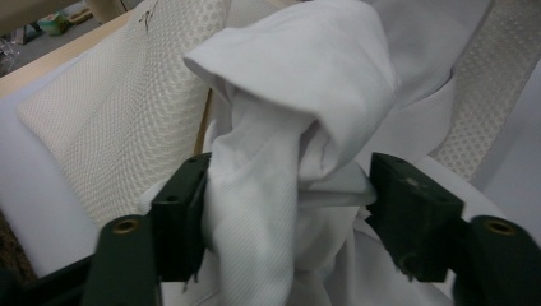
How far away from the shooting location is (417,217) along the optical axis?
0.230 ft

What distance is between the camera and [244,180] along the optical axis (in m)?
0.074

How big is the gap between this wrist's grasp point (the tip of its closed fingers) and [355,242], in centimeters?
8.9

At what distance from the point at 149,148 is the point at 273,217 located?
0.116m

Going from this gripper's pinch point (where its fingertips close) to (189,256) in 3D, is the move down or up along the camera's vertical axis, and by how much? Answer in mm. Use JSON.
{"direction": "down", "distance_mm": 19}

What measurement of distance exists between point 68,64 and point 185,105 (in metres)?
0.296

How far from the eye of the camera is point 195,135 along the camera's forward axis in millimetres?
156

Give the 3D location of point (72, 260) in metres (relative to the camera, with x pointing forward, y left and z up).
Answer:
(0.196, 0.142, -0.077)

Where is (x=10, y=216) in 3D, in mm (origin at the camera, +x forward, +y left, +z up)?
(226, 213, -52)

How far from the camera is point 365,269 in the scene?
16.5cm

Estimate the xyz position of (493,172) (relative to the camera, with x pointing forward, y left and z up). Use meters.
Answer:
(0.199, -0.161, -0.014)

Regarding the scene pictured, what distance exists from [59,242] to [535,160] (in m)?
0.358

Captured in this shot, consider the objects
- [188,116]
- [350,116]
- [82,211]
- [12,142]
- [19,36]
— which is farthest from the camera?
[19,36]

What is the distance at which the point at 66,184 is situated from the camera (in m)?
0.236

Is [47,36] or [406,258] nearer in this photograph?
[406,258]

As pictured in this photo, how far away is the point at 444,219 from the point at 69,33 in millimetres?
2468

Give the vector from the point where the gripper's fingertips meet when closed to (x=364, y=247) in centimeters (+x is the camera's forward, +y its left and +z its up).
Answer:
(5.8, -4.9, -5.2)

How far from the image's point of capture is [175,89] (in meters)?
0.150

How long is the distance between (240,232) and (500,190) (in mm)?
208

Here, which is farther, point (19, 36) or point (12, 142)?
point (19, 36)

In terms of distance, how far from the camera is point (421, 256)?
6.9 centimetres

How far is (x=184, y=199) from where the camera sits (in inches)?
2.68

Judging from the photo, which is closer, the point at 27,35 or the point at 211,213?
the point at 211,213

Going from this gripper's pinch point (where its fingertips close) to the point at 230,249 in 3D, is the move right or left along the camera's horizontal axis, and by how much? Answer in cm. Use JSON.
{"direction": "left", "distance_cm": 1.9}

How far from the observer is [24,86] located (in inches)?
12.87

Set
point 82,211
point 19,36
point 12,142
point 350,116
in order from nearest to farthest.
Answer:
point 350,116 < point 82,211 < point 12,142 < point 19,36

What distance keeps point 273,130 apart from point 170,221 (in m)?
0.034
